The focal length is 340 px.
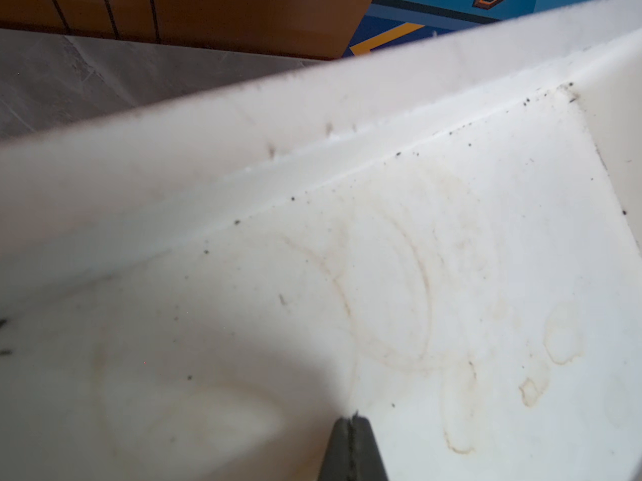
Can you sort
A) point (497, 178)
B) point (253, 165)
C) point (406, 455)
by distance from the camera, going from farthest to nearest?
point (497, 178), point (406, 455), point (253, 165)

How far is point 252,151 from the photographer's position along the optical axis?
2.55 inches

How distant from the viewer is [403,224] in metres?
0.107

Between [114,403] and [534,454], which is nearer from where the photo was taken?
[114,403]

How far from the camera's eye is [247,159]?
6.4cm

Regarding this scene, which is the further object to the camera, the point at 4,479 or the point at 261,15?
the point at 261,15

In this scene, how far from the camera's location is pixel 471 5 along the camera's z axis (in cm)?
36.9

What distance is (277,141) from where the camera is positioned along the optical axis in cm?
6.6

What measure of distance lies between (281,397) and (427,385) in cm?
4.5

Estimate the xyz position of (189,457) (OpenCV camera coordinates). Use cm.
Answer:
(-3.0, 4.7, 8.1)

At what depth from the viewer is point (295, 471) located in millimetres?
88

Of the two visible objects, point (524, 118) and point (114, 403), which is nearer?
point (114, 403)

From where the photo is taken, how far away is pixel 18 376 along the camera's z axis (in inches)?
2.92

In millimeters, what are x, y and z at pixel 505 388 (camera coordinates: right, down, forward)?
(65, 49, 112)

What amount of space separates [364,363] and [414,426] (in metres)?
0.025

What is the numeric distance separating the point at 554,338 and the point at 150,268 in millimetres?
140

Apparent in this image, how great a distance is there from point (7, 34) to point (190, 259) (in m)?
0.347

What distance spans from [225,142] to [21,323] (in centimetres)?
5.6

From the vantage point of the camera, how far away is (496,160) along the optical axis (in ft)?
0.409

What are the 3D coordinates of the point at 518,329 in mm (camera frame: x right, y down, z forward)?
(73, 31, 117)

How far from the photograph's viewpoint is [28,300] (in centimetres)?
7.1

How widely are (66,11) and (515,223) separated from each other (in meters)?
0.390

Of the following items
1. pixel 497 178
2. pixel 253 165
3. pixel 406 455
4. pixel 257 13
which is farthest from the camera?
pixel 257 13
